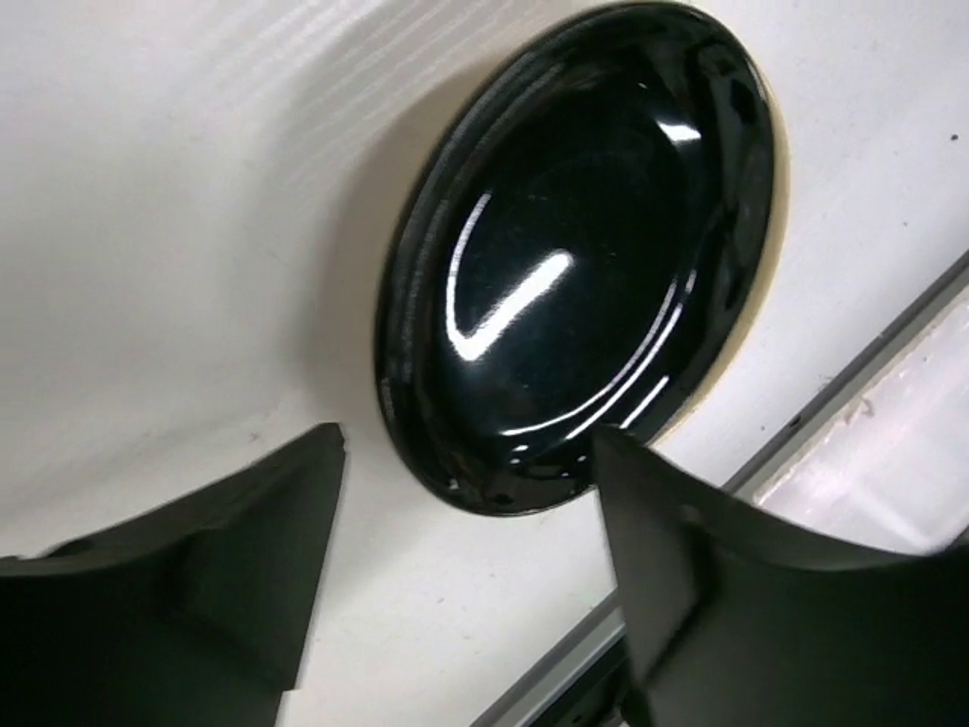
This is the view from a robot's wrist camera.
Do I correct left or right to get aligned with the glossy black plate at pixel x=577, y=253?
right
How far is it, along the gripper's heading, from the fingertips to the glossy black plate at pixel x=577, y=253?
56 millimeters
